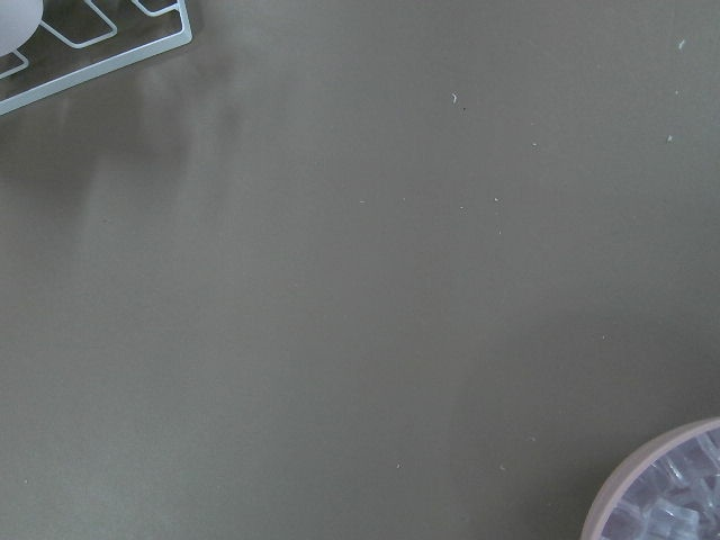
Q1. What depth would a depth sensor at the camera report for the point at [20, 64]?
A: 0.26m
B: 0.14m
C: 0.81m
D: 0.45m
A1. D

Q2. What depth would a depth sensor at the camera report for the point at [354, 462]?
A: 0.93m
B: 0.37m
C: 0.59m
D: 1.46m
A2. B

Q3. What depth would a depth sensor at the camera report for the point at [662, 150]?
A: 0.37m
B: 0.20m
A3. A

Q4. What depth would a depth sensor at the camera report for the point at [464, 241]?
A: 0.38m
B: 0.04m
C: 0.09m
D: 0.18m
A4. A

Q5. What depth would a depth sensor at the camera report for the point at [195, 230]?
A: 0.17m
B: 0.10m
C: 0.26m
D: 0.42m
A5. D

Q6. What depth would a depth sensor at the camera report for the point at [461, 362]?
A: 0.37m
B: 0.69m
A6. A

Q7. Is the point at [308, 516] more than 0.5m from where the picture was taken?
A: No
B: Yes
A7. A

